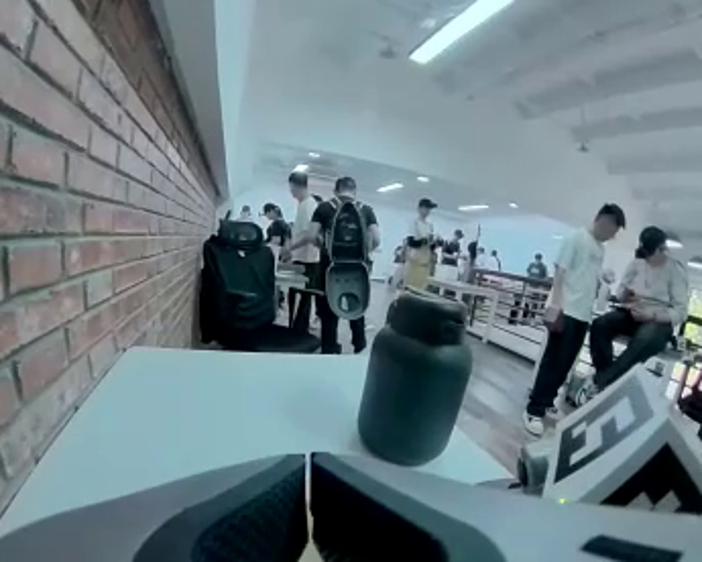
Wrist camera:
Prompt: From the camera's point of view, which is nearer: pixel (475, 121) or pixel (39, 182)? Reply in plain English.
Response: Comparing pixel (475, 121) with pixel (39, 182), the nearer to the camera is pixel (39, 182).

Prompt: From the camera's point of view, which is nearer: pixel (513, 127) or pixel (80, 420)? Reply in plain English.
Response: Comparing pixel (513, 127) with pixel (80, 420), the nearer to the camera is pixel (80, 420).

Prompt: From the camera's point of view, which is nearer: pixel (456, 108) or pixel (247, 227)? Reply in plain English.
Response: Comparing pixel (456, 108) with pixel (247, 227), the nearer to the camera is pixel (247, 227).

